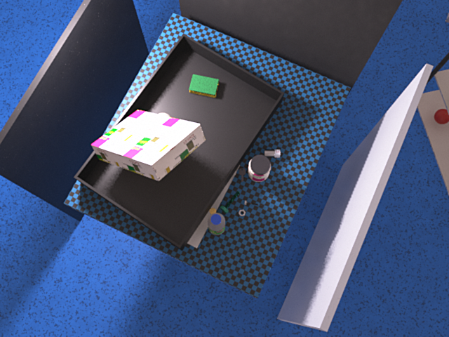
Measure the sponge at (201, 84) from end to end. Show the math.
Actual size ≈ 9.0 cm
Edge pixels: (191, 83), (217, 88)
Apparent size = √((217 − 191)² + (88 − 83)²) = 26 px
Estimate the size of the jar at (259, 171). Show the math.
Actual size ≈ 8.9 cm
Edge pixels: (259, 154), (259, 181)
Apparent size = 181 − 154 = 27 px
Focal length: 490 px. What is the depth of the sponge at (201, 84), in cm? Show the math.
Distance = focal length × actual size ÷ apparent size = 490 × 9.0 ÷ 26 = 169.6 cm
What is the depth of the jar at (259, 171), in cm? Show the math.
Distance = focal length × actual size ÷ apparent size = 490 × 8.9 ÷ 27 = 161.5 cm
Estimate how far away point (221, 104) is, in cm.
167.4
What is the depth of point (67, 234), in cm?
232.7
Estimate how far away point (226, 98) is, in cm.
168.0
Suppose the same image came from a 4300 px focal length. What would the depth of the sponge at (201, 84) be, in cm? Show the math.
Distance = focal length × actual size ÷ apparent size = 4300 × 9.0 ÷ 26 = 1488.5 cm
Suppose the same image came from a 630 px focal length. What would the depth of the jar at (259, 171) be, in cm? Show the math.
Distance = focal length × actual size ÷ apparent size = 630 × 8.9 ÷ 27 = 207.7 cm
